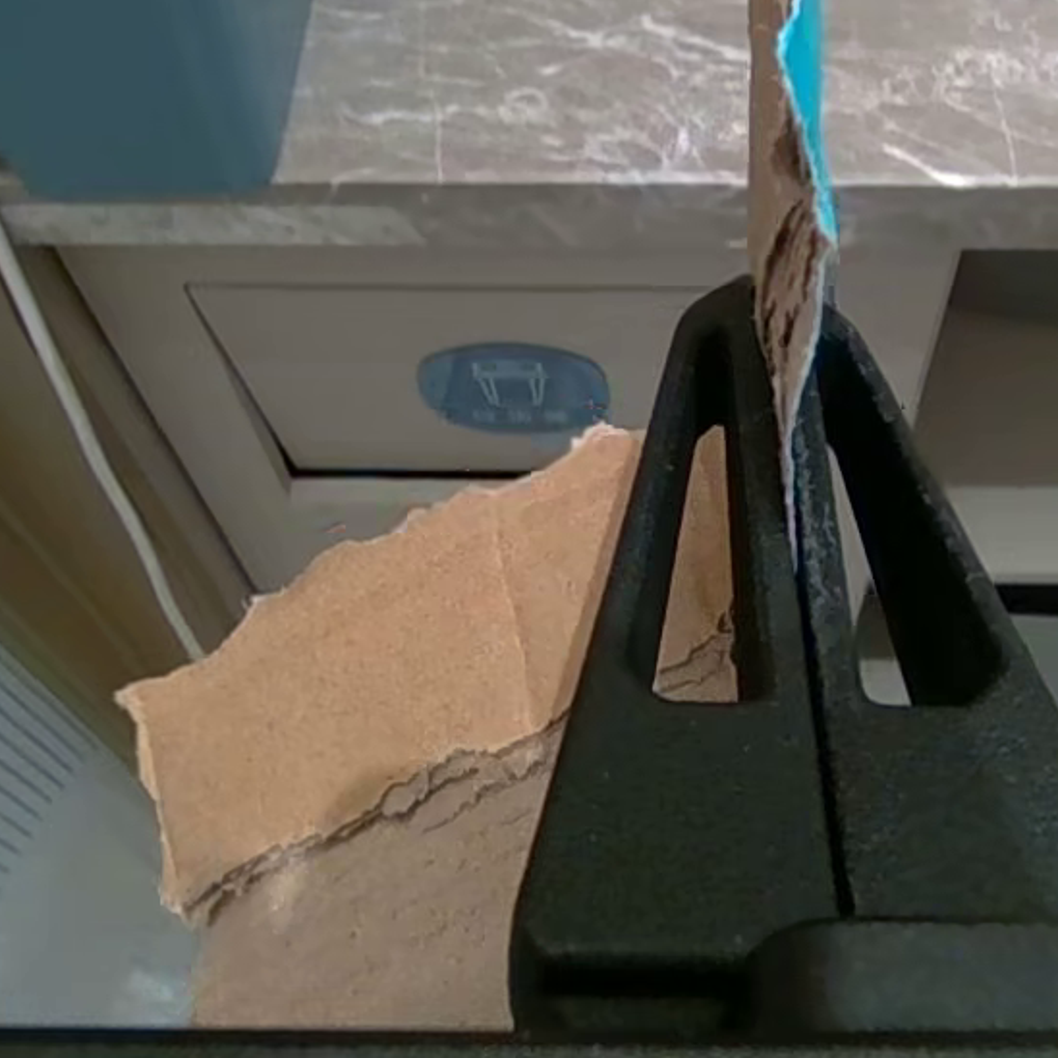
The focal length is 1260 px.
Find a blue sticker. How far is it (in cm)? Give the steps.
Pixel: (512, 389)
Edge pixels: (417, 388), (607, 388)
Span in the image = 607 - 417 = 190 px
Actual span ≈ 10.0 cm
Distance from the camera = focal length · actual span / span in the image = 1260 · 10.0 / 190 = 66.3 cm
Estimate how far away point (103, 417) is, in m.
0.62
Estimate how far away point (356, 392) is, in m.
0.67
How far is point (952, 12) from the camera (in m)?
0.53
